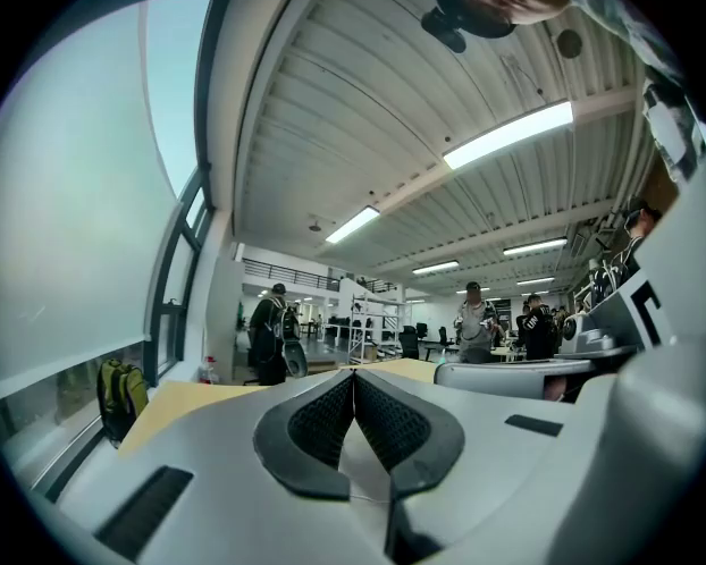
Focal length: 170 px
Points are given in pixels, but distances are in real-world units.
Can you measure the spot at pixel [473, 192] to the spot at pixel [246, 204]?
Approximately 3.40m.
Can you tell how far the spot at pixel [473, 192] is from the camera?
Approximately 1.88m.
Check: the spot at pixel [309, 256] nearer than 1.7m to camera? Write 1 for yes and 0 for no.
0
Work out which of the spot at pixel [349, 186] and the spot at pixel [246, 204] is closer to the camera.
The spot at pixel [349, 186].
